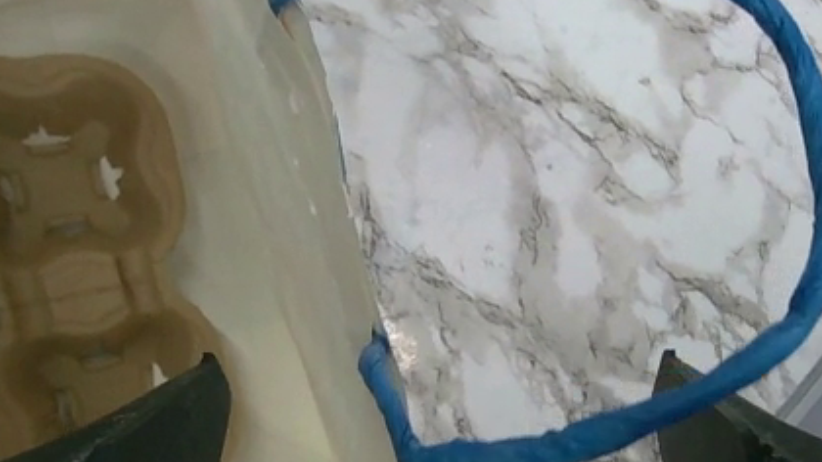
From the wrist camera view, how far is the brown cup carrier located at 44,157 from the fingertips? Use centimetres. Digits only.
31.4

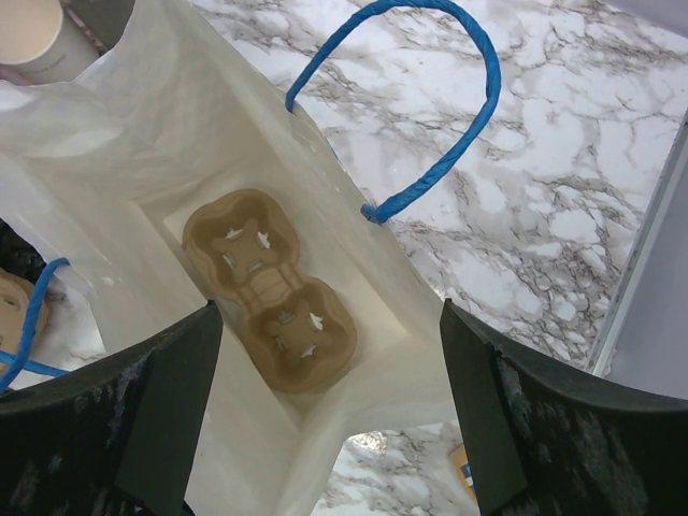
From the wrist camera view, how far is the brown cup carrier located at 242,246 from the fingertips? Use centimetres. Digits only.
34.2

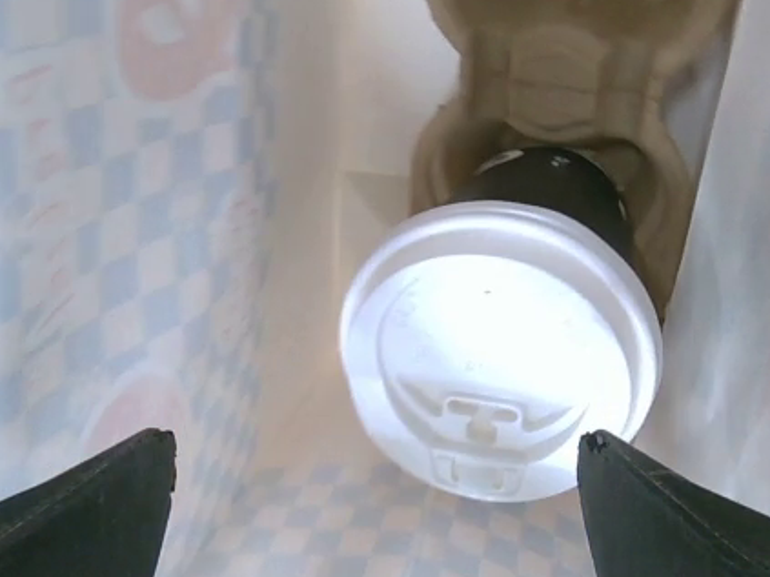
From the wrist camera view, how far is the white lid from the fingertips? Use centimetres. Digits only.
5.8

